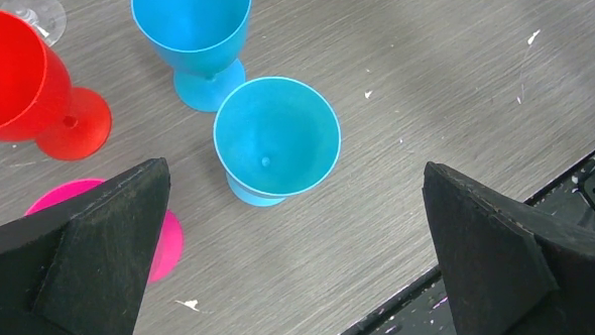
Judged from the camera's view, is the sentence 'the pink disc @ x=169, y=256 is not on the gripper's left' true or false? false
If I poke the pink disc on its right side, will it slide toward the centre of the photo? no
